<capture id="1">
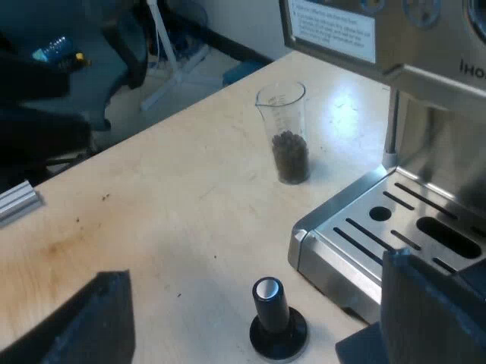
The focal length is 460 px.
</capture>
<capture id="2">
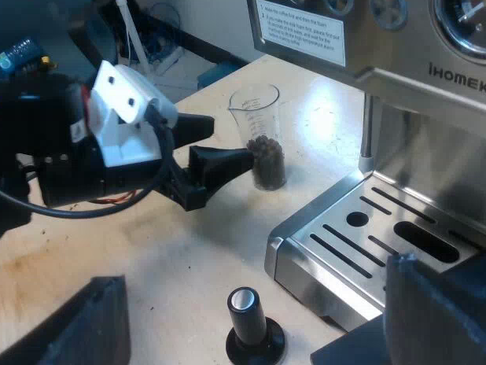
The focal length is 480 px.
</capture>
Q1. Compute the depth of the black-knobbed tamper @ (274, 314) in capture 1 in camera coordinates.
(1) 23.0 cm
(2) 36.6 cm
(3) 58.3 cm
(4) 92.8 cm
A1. 2

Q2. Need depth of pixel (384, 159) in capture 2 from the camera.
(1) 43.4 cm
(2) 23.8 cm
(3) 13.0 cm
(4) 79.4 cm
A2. 1

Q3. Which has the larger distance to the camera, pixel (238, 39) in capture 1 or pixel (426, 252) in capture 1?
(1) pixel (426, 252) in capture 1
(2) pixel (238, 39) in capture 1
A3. 2

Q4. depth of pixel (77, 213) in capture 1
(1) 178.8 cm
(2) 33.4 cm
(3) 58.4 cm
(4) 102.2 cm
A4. 3

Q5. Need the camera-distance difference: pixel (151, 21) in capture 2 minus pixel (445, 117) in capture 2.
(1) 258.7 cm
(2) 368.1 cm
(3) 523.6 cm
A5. 1

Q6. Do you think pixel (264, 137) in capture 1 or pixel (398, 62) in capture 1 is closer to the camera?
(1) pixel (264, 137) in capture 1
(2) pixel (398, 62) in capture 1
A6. 2

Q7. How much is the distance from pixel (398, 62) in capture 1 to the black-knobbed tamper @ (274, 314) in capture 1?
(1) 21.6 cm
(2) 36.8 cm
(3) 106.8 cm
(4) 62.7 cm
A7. 1

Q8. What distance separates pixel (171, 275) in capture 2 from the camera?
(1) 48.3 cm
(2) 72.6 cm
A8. 1

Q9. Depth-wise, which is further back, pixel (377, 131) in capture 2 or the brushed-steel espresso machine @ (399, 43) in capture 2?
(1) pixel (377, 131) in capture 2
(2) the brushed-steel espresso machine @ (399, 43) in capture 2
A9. 1

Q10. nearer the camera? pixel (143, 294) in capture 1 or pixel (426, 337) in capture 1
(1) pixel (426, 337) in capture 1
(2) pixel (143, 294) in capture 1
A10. 1

